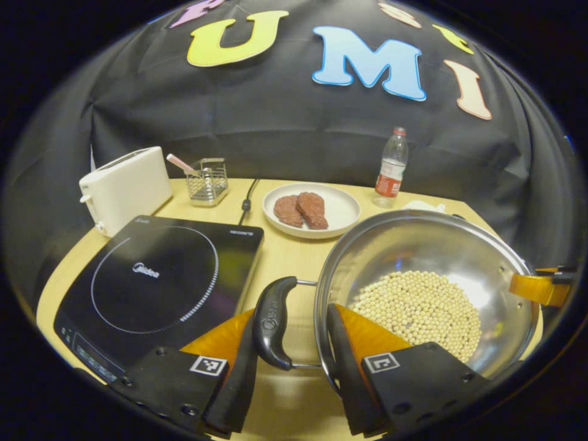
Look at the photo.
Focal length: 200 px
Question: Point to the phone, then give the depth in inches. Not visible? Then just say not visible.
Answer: not visible

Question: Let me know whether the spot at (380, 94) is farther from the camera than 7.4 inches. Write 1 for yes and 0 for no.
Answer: 1

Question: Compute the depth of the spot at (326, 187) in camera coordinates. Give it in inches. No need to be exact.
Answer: approximately 19 inches

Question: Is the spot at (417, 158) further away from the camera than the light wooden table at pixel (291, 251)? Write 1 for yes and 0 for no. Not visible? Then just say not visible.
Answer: 1

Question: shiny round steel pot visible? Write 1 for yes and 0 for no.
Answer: 1

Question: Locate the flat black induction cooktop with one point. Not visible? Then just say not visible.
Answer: (157, 288)

